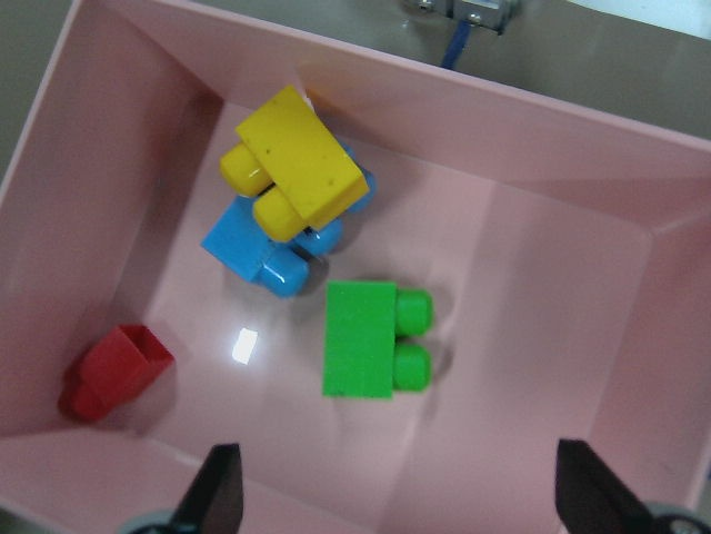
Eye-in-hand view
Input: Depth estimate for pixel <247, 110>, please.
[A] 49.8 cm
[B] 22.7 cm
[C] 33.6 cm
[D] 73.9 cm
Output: C
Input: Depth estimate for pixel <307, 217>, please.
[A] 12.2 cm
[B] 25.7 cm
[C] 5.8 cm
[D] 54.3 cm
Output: B
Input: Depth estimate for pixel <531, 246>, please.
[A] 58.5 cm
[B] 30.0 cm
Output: B
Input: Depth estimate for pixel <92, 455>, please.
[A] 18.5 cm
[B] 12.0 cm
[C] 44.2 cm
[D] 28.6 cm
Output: D
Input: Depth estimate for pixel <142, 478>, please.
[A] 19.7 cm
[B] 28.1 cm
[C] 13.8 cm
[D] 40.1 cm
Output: B
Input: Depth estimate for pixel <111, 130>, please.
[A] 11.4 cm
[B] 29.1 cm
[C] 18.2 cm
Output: B
